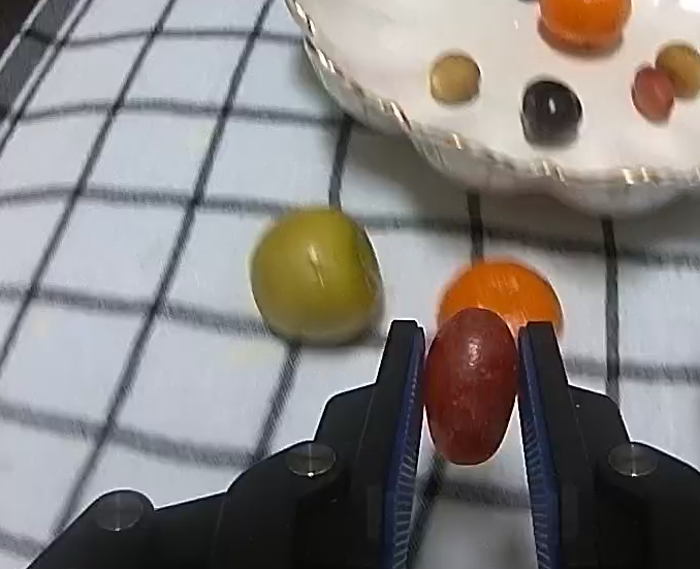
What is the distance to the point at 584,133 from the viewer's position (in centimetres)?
27.3

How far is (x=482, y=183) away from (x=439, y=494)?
0.113m

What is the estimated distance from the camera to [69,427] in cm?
22.9

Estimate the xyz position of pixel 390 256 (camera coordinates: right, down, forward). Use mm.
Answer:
(17, -11, 258)

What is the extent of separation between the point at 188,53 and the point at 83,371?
6.91 inches

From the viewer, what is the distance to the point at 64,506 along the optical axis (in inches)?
8.46

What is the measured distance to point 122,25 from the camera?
331 millimetres

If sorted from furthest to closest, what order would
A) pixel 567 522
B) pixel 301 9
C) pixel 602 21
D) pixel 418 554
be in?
pixel 602 21 > pixel 301 9 > pixel 418 554 > pixel 567 522

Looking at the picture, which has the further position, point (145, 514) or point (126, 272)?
point (126, 272)

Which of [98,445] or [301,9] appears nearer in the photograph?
[98,445]

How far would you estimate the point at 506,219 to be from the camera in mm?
262

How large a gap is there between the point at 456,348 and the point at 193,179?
0.196 m

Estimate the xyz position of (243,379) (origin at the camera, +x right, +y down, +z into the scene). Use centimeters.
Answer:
(-4.1, 3.6, 23.7)

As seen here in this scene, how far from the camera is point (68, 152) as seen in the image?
29.0 cm

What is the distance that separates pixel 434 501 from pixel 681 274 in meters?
0.141

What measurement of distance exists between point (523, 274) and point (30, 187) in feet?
0.761

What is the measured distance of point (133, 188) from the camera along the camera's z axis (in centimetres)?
27.9

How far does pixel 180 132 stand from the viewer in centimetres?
29.3

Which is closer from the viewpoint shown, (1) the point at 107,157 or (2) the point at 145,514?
(2) the point at 145,514

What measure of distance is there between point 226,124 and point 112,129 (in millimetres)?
61

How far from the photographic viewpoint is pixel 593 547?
0.069 m

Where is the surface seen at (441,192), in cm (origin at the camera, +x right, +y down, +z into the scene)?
(3.9, -4.0, 27.0)

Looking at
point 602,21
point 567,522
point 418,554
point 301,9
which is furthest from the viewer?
point 602,21
